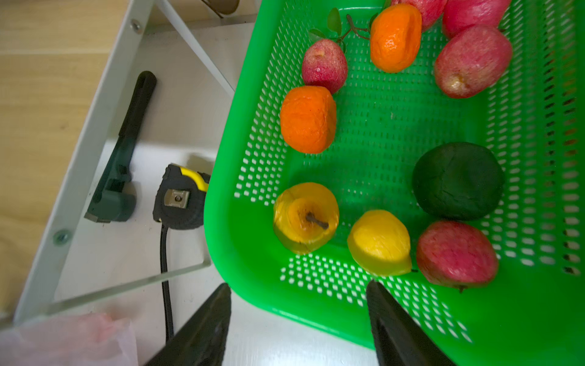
the depth move for the tape measure to reach the yellow pear-like fruit near (306, 218), relative to the camera, is closer
In the image, the sideways direction away from the tape measure for the gripper is right.
Moving the tape measure over to the yellow pear-like fruit near (306, 218) requires a horizontal shift in the frame to the right.
